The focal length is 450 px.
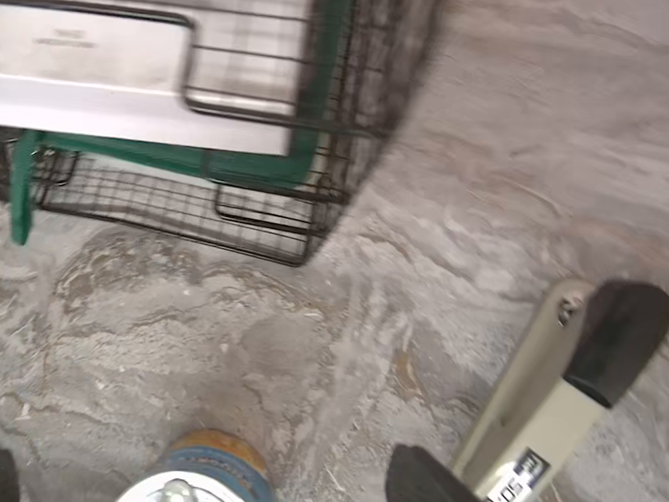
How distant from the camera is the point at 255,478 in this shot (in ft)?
0.819

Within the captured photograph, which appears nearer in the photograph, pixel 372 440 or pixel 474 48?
pixel 372 440

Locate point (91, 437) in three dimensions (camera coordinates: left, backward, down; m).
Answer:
(0.172, -0.295, 0.126)

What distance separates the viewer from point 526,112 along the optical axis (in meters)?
0.378

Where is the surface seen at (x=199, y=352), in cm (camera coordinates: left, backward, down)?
(9.8, -31.6, 6.9)

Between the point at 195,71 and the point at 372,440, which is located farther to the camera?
the point at 372,440

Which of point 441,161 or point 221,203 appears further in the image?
point 441,161

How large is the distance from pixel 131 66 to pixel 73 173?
0.223 m

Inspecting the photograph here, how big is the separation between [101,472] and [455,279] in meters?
0.278

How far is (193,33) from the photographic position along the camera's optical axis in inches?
5.27

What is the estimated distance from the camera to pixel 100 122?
0.594ft

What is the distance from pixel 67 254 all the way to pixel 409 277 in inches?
10.23

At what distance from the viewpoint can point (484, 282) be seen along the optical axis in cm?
35.1

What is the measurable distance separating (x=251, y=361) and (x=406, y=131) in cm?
19.9

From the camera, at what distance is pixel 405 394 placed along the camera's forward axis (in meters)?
0.330

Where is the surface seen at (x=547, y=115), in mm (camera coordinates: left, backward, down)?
(-148, -379, -95)

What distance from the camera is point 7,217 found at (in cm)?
31.4

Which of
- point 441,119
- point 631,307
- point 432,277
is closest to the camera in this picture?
point 631,307

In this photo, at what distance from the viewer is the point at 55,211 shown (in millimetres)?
317

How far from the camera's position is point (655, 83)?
392 mm

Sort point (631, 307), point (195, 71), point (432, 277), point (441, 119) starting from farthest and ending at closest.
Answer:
point (441, 119) → point (432, 277) → point (631, 307) → point (195, 71)

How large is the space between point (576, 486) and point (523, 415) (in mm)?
68

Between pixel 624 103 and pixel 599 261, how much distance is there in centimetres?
11.3
